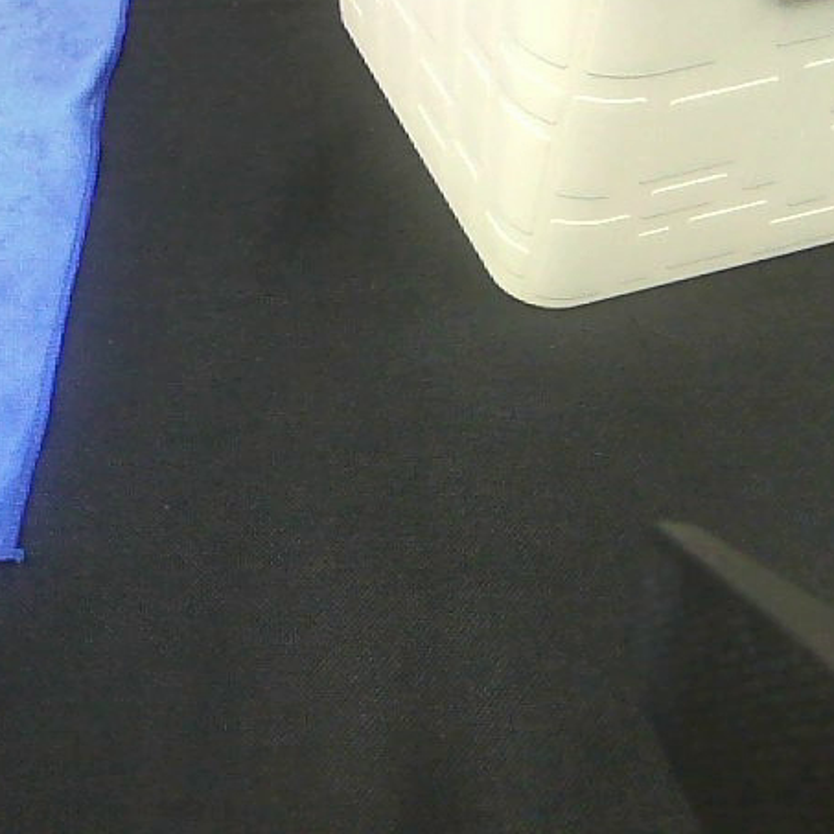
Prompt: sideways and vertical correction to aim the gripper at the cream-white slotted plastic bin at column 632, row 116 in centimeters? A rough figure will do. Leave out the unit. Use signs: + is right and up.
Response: (13, 3)

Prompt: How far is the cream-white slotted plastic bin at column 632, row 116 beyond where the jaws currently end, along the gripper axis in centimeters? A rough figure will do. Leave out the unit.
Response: 25

